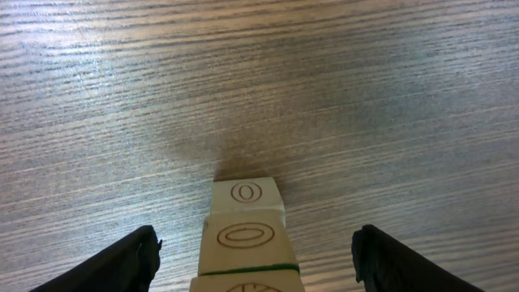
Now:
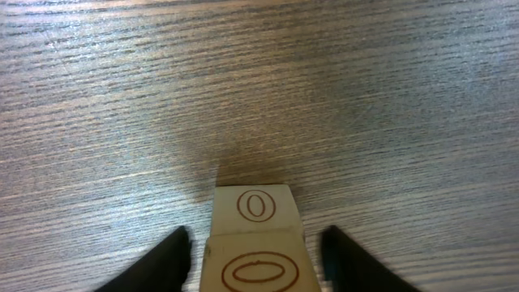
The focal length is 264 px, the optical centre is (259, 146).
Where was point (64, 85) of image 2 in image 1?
[86, 106]
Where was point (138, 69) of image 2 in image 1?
[144, 93]
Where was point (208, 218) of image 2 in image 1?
[200, 213]
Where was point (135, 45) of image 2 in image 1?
[142, 75]
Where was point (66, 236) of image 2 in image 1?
[79, 233]
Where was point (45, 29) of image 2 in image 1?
[74, 65]
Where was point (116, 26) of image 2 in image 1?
[128, 61]
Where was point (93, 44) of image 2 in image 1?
[110, 75]
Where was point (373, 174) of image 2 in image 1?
[335, 173]
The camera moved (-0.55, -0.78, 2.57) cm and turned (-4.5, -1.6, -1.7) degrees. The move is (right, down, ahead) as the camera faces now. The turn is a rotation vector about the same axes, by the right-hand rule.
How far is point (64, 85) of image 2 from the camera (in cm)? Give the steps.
In image 1: (86, 106)
Lens distortion: small
Without the rotation = (86, 106) rotated by (4.5, 1.6, 1.7) degrees = (95, 80)
Disparity in x = 95 - 64 = 31 px
Pixels from centre = 95 - 259 = -164 px
Depth = (focal length · move right - pixels from centre · move ahead) / disparity = (264 · (-0.55) - (-164) · 2.57) / 31 = (-145.2 - (-421.48)) / 31 = 276.28 / 31 = 8.9 cm
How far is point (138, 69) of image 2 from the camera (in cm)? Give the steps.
In image 1: (144, 93)
Lens distortion: small
Without the rotation = (144, 93) rotated by (4.5, 1.6, 1.7) degrees = (152, 68)
Disparity in x = 152 - 138 = 14 px
Pixels from centre = 152 - 259 = -107 px
Depth = (focal length · move right - pixels from centre · move ahead) / disparity = (264 · (-0.55) - (-107) · 2.57) / 14 = (-145.2 - (-274.99)) / 14 = 129.79 / 14 = 9.3 cm
